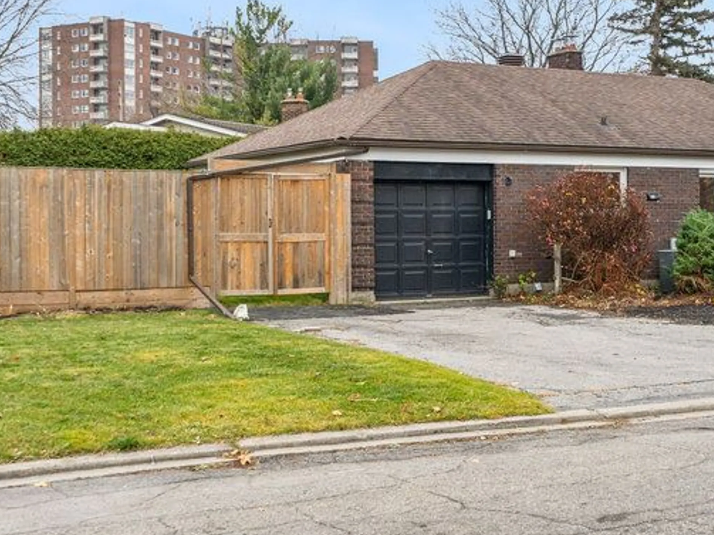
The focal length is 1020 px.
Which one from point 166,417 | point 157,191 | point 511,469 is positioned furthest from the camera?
point 157,191

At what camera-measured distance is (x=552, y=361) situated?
425 inches

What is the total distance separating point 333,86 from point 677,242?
26374mm

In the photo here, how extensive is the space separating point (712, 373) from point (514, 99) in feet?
41.0

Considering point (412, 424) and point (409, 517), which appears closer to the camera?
point (409, 517)

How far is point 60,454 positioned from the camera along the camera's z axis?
22.3 feet

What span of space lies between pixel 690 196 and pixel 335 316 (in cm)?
910

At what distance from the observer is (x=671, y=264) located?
60.6 feet

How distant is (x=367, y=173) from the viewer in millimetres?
17689

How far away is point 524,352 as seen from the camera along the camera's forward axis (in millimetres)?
11429

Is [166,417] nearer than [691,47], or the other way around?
[166,417]

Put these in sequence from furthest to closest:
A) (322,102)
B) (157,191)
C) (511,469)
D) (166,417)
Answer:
1. (322,102)
2. (157,191)
3. (166,417)
4. (511,469)

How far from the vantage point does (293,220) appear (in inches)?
707

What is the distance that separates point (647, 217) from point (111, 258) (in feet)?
31.6

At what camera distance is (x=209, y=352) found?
10.6 metres

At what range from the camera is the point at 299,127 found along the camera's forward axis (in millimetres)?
21952

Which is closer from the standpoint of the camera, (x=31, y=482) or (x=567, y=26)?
(x=31, y=482)

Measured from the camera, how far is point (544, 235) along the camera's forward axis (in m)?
18.4

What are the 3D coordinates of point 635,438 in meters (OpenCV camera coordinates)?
(2.00, 1.23, 7.25)

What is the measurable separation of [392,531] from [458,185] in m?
14.1

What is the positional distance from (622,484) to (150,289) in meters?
10.5

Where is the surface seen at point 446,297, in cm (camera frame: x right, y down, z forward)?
(163, 55, 1858)

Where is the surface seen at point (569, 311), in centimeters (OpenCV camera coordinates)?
(344, 71, 1639)
